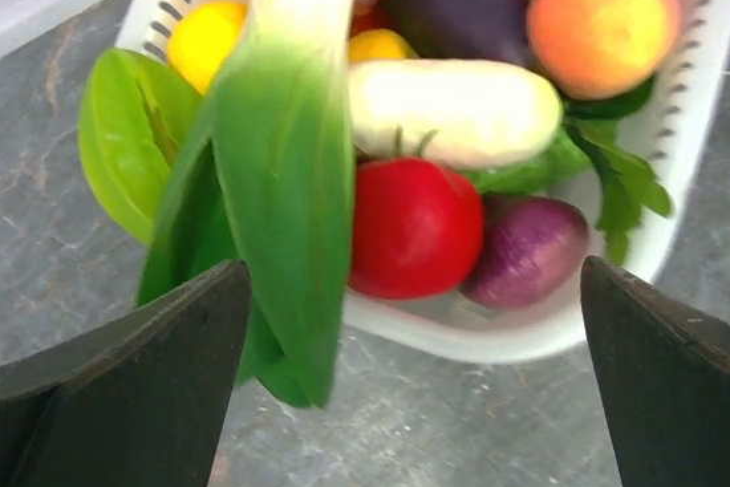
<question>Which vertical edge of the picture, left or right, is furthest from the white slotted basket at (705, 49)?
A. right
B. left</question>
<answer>B.</answer>
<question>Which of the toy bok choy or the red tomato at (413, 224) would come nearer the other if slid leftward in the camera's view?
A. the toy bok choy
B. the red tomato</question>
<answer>B.</answer>
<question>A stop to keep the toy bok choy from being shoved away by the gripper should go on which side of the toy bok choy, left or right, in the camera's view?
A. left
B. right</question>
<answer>A.</answer>
